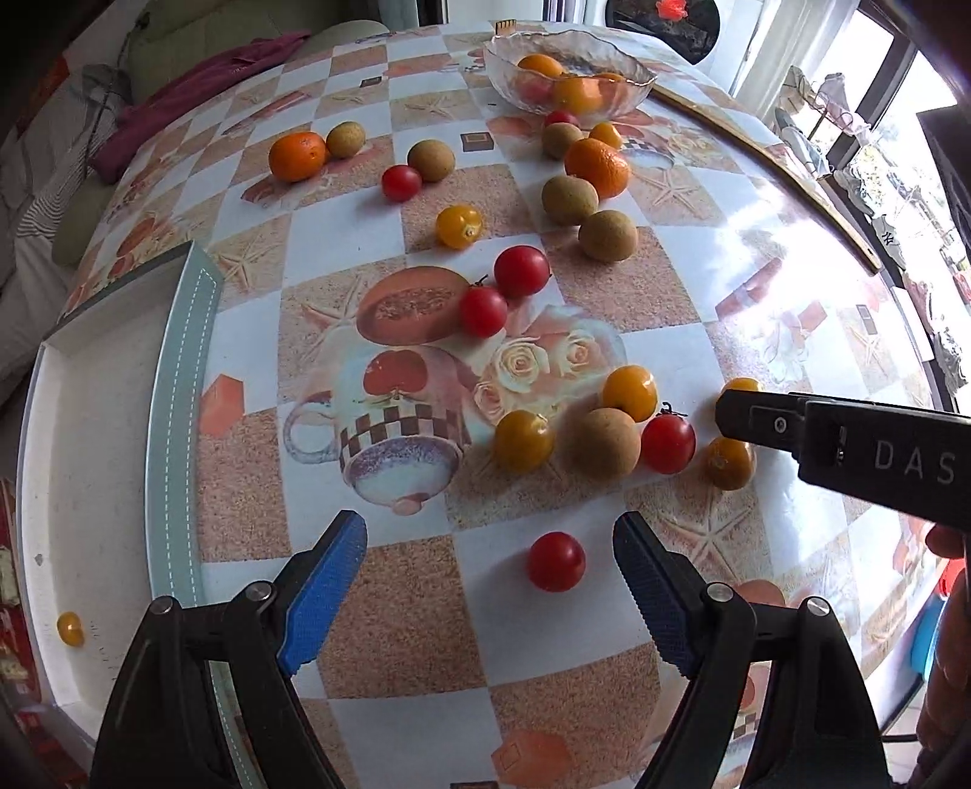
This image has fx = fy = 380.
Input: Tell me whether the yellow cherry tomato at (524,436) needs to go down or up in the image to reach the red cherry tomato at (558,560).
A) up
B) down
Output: B)
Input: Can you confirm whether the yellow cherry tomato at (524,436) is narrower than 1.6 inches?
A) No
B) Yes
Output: B)
